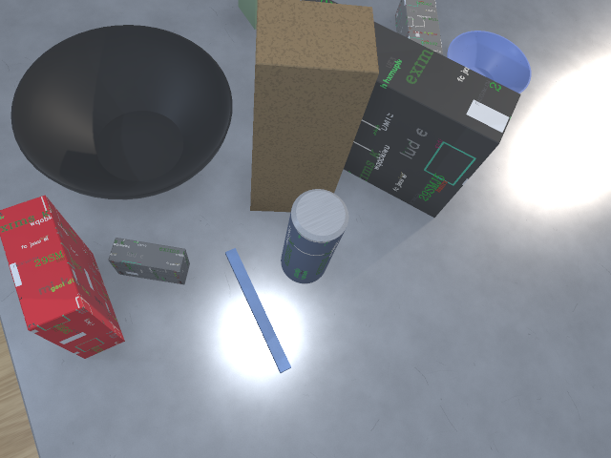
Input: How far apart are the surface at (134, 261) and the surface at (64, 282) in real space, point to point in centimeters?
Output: ~11.0 centimetres
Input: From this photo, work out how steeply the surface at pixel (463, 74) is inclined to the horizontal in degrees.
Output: ~0°
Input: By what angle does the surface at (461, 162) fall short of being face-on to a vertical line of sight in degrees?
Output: ~90°
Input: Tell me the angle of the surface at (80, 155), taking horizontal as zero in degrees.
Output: ~43°
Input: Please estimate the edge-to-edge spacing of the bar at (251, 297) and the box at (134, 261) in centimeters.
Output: ~4.1 centimetres
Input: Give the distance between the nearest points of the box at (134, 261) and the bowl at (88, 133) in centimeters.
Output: ~3.9 centimetres
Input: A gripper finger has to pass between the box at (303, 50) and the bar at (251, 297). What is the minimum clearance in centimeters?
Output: ~5.4 centimetres
